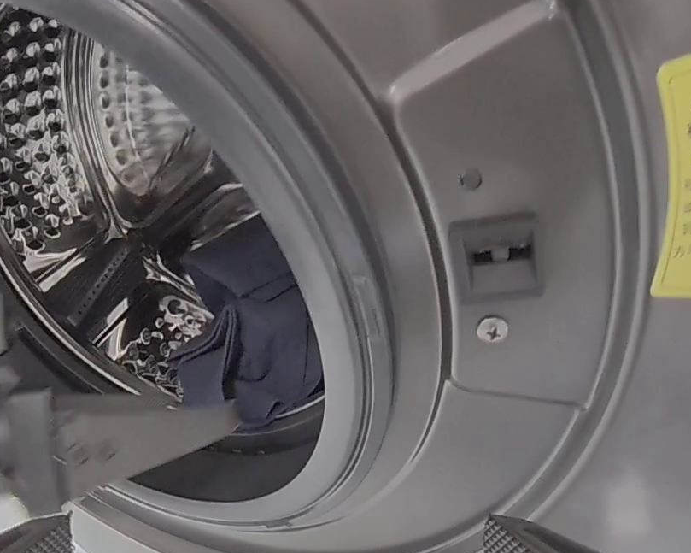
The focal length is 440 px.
[INFO] farther from camera (the point at <593, 96> vs the point at <347, 167>): the point at <347, 167>
[INFO] camera distance the point at <460, 509> minus the point at <438, 134>: 7.2cm
[INFO] the point at <184, 186> range from camera: 47.3cm
[INFO] est. distance the point at <184, 186> to the point at <593, 96>: 45.7cm
[INFO] the point at <346, 522> depth from viewpoint: 20.4cm
[INFO] depth to the point at <129, 102>: 45.7cm
[INFO] Distance (the point at <460, 509>, the point at <438, 134>): 15.0cm
